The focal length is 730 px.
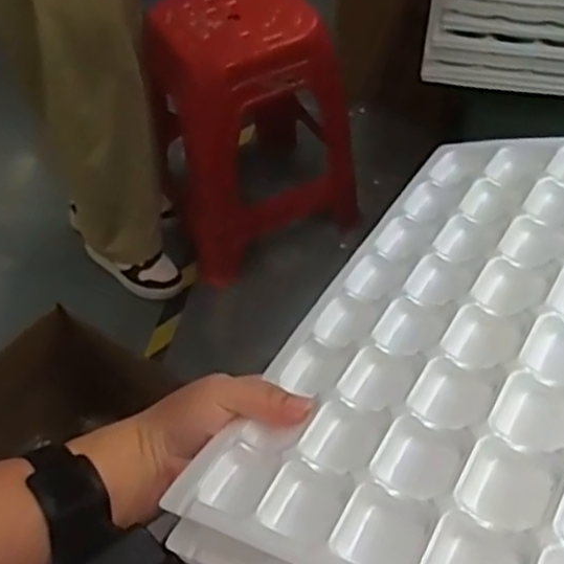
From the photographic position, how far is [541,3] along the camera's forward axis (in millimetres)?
621

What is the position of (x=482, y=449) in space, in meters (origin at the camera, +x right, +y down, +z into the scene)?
(0.095, 0.079, 0.344)

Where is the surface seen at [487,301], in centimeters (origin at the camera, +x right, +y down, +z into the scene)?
(12.0, 1.2, 42.8)

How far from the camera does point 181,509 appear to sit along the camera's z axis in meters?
0.382

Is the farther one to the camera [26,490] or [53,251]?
[53,251]

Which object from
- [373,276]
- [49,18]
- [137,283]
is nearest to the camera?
[373,276]

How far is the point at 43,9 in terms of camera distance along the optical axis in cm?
102.5

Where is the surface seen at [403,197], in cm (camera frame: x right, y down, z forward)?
(9.0, -6.3, 54.1)

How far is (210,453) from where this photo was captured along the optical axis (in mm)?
411

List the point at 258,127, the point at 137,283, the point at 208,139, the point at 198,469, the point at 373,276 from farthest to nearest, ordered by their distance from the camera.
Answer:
1. the point at 258,127
2. the point at 137,283
3. the point at 208,139
4. the point at 373,276
5. the point at 198,469

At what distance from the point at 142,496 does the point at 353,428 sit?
5.21 inches

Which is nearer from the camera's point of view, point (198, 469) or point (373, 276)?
point (198, 469)

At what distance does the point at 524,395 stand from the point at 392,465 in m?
0.074

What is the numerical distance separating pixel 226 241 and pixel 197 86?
0.318 m

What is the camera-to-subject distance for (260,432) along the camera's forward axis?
41.9 centimetres

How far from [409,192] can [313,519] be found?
276mm

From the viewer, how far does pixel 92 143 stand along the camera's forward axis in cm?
123.1

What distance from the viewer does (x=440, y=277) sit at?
0.467 metres

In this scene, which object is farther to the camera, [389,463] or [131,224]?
[131,224]

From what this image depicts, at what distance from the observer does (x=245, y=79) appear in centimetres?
125.6

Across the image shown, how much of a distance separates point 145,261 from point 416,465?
1203mm

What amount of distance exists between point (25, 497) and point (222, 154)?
1.014 m

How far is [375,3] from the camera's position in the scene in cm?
169.6
